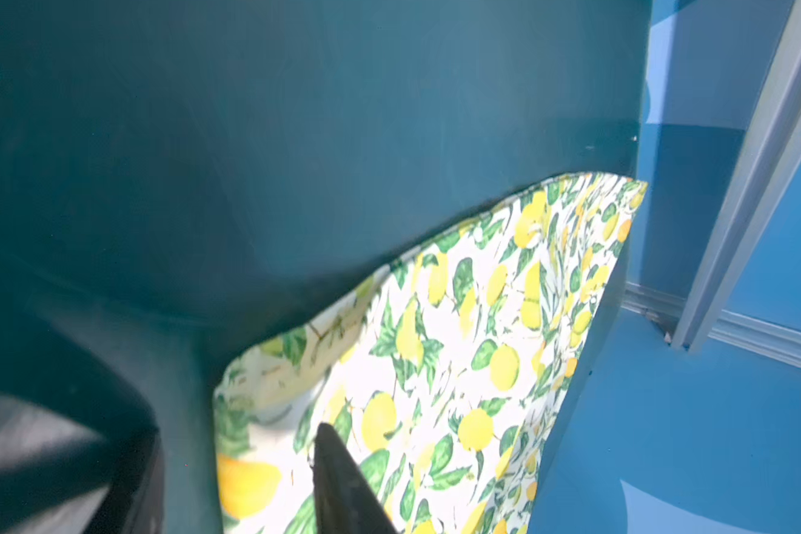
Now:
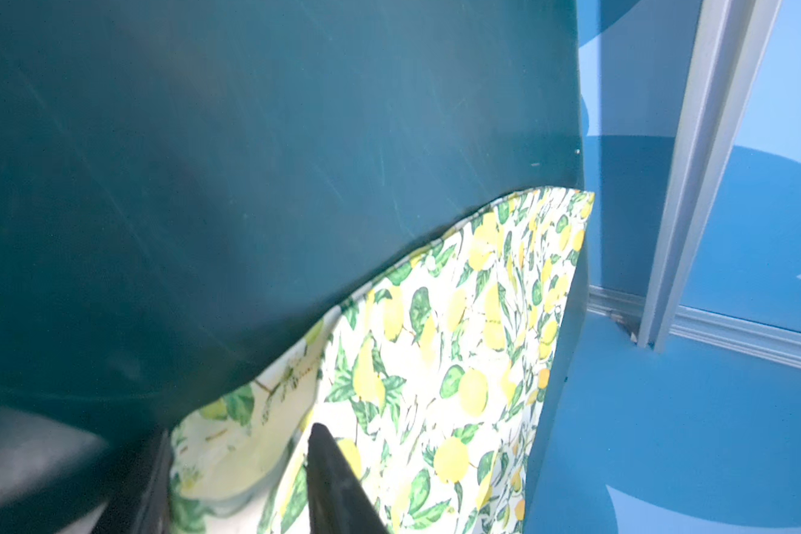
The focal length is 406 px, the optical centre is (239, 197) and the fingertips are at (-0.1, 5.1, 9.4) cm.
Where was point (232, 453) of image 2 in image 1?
[282, 389]
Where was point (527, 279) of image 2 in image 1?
[567, 264]
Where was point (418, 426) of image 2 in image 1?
[448, 393]
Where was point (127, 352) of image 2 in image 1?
[201, 281]
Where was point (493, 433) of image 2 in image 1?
[520, 409]
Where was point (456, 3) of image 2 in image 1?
out of view
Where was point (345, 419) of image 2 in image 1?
[386, 373]
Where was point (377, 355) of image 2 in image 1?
[419, 318]
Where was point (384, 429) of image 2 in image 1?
[419, 388]
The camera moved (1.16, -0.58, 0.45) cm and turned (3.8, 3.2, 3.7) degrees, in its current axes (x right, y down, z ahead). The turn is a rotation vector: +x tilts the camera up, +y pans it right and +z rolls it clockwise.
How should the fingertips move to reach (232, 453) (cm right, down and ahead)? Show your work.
In image 1: (282, 389)
Lens distortion: small
Without the rotation = (282, 389) rotated by (-3.8, -3.2, -3.7) degrees = (274, 419)
Disparity in x = 274 - 232 = 42 px
Pixels from centre = 274 - 239 = 35 px
Depth = (focal length · move right - pixels from centre · move ahead) / disparity = (406 · 1.16 - 35 · 0.45) / 42 = (470.96 - 15.75) / 42 = 455.21 / 42 = 10.8 cm
Right of the camera ≈ -0.2 cm
Down from the camera ≈ 6.3 cm
From the fingertips = (right, down, depth) - fingertips = (-0.2, 6.3, 10.8) - (-0.1, 5.1, 9.4) = (-0.1, 1.2, 1.4) cm
Between the fingers? maybe
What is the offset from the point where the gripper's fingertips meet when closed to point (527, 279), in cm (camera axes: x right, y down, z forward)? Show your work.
In image 1: (567, 264)
Lens distortion: small
Without the rotation = (567, 264) rotated by (-3.8, -3.2, -3.7) degrees = (539, 268)
Disparity in x = 539 - 527 = 12 px
Pixels from centre = 539 - 239 = 300 px
Depth = (focal length · move right - pixels from centre · move ahead) / disparity = (406 · 1.16 - 300 · 0.45) / 12 = (470.96 - 135) / 12 = 335.96 / 12 = 28.0 cm
Right of the camera ≈ 19.9 cm
Down from the camera ≈ 5.2 cm
From the fingertips = (right, down, depth) - fingertips = (19.9, 5.2, 28.0) - (-0.1, 5.1, 9.4) = (20.0, 0.1, 18.6) cm
Between the fingers? no
